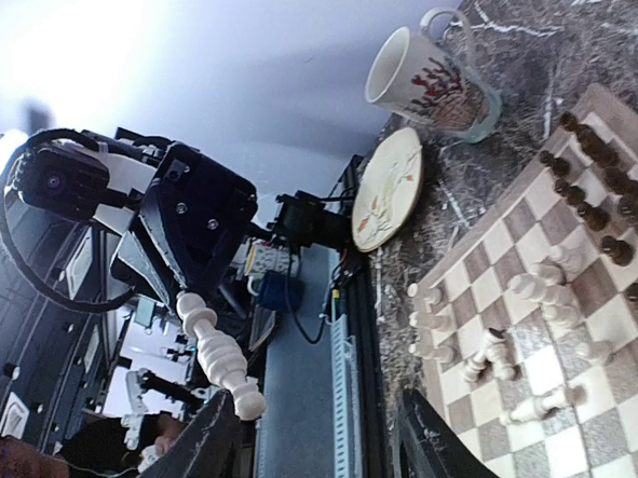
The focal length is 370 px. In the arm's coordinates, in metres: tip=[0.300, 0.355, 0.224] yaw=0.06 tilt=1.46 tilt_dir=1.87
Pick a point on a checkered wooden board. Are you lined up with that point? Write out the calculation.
Checkered wooden board: pixel (556, 450)
Where the gripper would land if lowered vertically: (609, 415)
Offset right in the picture: about -0.043 m
Offset up in the picture: about -0.004 m
Picture right, in the arm's axes = (cos(yaw), sin(yaw)) = (cos(0.06), sin(0.06)) = (0.998, 0.060)
Picture up, in the arm's axes = (-sin(yaw), cos(yaw)) = (-0.060, 0.998)
Move = offset right * picture right + offset up * picture up = -0.043 * (0.998, 0.060) + (-0.004) * (-0.060, 0.998) = (-0.043, -0.007) m
Target = tip + move = (0.300, 0.355) + (-0.043, -0.007) = (0.257, 0.348) m
Length of the move = sqrt((-0.043)^2 + (-0.007)^2) = 0.044 m
Lined up (within 0.02 m)? 0.044 >= 0.02, so no
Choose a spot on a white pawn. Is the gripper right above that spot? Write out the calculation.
White pawn: pixel (597, 353)
Where the gripper would land if lowered vertically: (609, 415)
Offset right in the picture: about 0.009 m, ignoring height (the point only appears left of the landing spot because of the viewpoint)
Offset up in the picture: about 0.039 m
Picture right, in the arm's axes = (cos(yaw), sin(yaw)) = (cos(0.06), sin(0.06)) = (0.998, 0.060)
Picture up, in the arm's axes = (-sin(yaw), cos(yaw)) = (-0.060, 0.998)
Move = offset right * picture right + offset up * picture up = 0.009 * (0.998, 0.060) + 0.039 * (-0.060, 0.998) = (0.007, 0.039) m
Target = tip + move = (0.300, 0.355) + (0.007, 0.039) = (0.307, 0.394) m
Length of the move = sqrt(0.007^2 + 0.039^2) = 0.040 m
Lined up (within 0.02 m)? 0.040 >= 0.02, so no
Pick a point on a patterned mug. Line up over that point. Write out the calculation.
Patterned mug: pixel (417, 81)
Where the gripper would land if lowered vertically: (609, 415)
Offset right in the picture: about 0.029 m, ignoring height (the point only appears left of the landing spot because of the viewpoint)
Offset up in the picture: about 0.310 m
Picture right, in the arm's axes = (cos(yaw), sin(yaw)) = (cos(0.06), sin(0.06)) = (0.998, 0.060)
Picture up, in the arm's axes = (-sin(yaw), cos(yaw)) = (-0.060, 0.998)
Move = offset right * picture right + offset up * picture up = 0.029 * (0.998, 0.060) + 0.310 * (-0.060, 0.998) = (0.010, 0.311) m
Target = tip + move = (0.300, 0.355) + (0.010, 0.311) = (0.310, 0.666) m
Length of the move = sqrt(0.010^2 + 0.311^2) = 0.311 m
Lined up already (within 0.02 m)? 0.311 >= 0.02, so no
